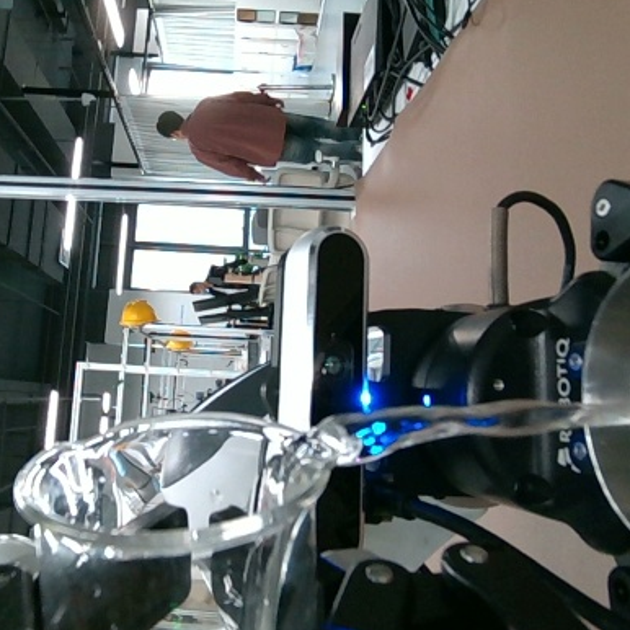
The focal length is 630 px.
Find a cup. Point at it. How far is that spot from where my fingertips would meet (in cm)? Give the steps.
Where the fingertips would meet: pixel (203, 511), depth: about 16.4 cm
Cup: pixel (217, 572), depth: about 10.0 cm
Ahead = object depth - fingertip depth = 10.0 - 16.4 = -6.4 cm
Right of the fingertips: about 0.6 cm
Down from the fingertips: about -1.4 cm
Straight-line distance = sqrt(ahead^2 + right^2 + down^2) = sqrt((-6.4)^2 + 0.6^2 + (-1.4)^2) = 6.6 cm
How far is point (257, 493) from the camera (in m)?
0.130
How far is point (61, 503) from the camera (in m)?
0.118
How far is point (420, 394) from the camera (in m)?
0.222
